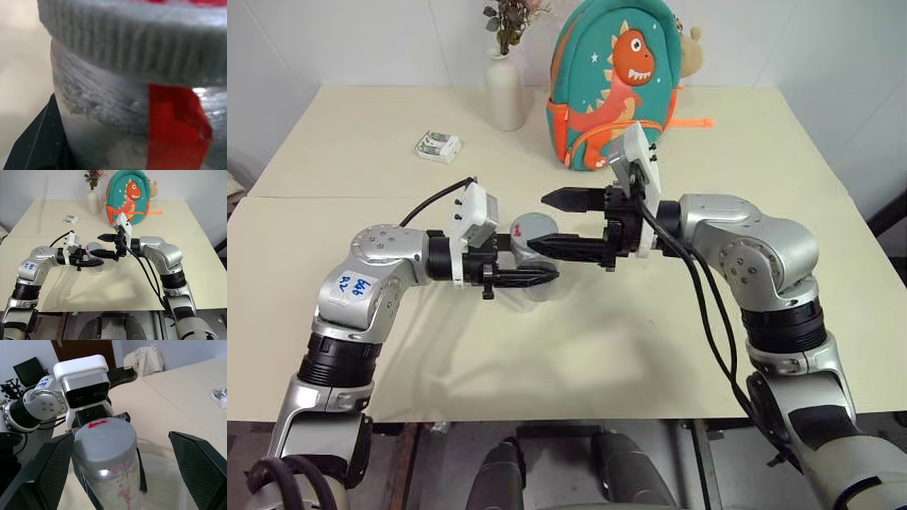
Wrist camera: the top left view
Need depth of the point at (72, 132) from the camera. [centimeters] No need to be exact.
6 cm.
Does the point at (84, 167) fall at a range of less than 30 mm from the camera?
No.
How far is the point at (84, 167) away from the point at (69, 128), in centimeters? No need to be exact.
1 cm.
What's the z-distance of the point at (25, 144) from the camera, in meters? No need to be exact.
0.07 m.
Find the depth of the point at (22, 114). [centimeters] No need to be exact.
23 cm.
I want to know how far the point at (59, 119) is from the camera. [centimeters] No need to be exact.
7 cm.
